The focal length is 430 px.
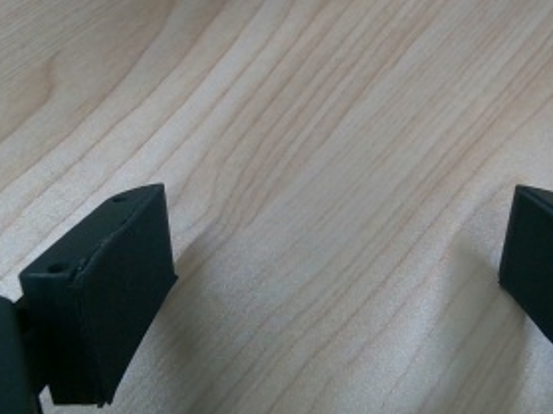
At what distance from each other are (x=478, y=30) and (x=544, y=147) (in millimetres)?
46

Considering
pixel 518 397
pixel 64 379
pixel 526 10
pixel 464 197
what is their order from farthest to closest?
1. pixel 526 10
2. pixel 464 197
3. pixel 518 397
4. pixel 64 379

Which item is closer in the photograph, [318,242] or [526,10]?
[318,242]

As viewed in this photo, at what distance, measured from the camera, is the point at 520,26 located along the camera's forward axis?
0.135 meters

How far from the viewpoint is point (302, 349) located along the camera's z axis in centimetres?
9.5

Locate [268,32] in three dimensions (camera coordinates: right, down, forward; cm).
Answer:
(-0.2, -5.6, 13.8)

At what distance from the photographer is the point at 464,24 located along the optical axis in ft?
0.447

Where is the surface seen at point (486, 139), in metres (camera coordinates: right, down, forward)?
(0.059, -0.019, 0.117)

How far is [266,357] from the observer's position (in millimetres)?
95

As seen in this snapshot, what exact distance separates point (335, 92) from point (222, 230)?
0.053 metres

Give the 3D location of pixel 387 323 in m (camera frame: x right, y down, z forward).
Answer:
(0.025, 0.027, 0.097)

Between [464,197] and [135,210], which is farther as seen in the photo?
[464,197]

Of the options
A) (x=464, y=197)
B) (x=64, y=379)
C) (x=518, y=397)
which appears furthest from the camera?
(x=464, y=197)

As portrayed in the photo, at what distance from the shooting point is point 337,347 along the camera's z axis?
3.75 inches

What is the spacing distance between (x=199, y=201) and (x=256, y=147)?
2.2 centimetres

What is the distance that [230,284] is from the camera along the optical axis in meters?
0.103

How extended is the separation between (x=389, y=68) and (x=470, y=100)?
1.02 inches

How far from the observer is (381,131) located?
12.0cm

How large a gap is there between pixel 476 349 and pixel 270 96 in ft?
0.283

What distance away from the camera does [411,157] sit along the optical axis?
11.5 centimetres

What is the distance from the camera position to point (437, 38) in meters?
0.134
